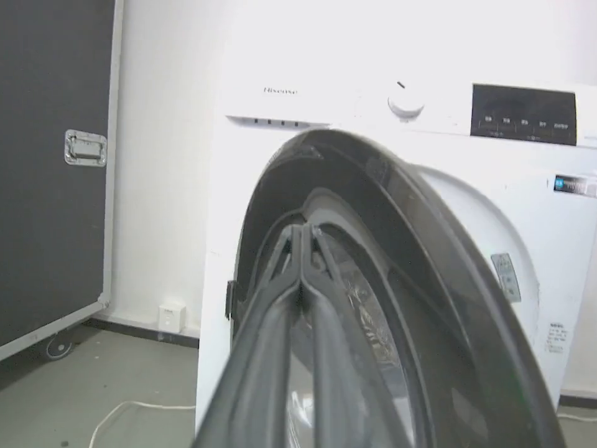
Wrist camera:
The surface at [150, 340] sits 122 cm from the camera.
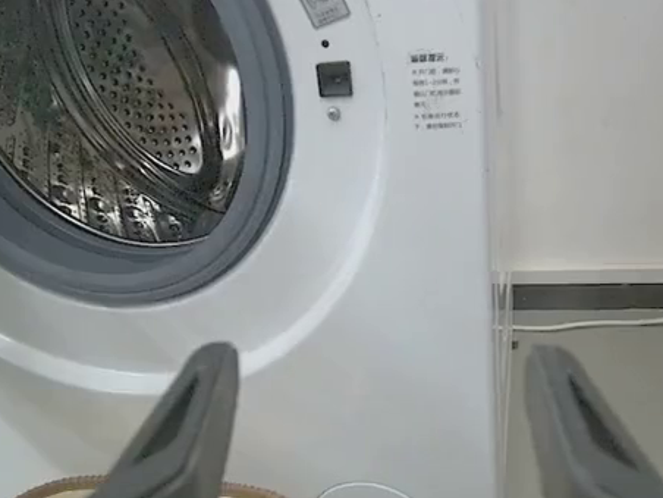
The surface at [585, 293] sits 105 cm from the camera.
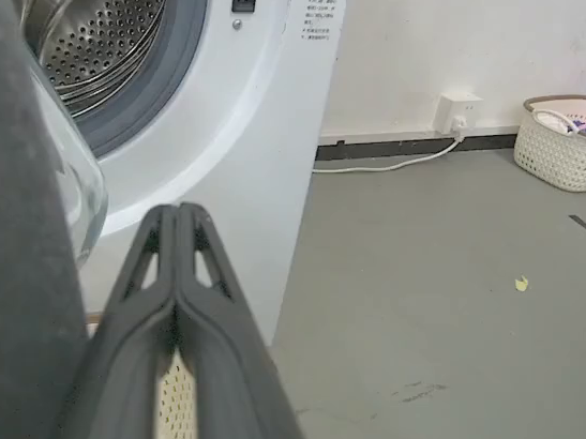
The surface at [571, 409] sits 79 cm from the camera.
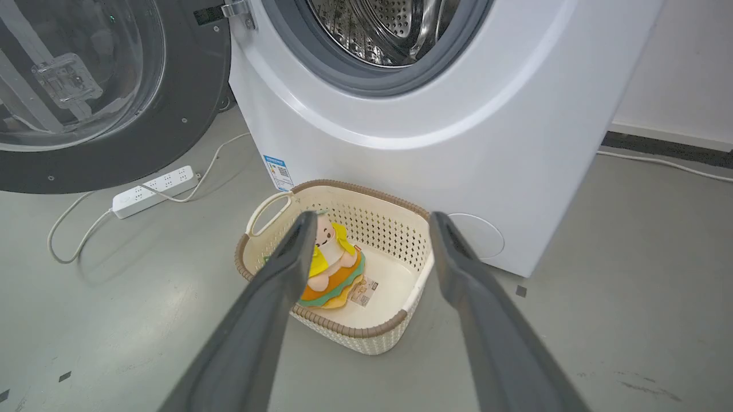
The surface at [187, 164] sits 97 cm from the camera.
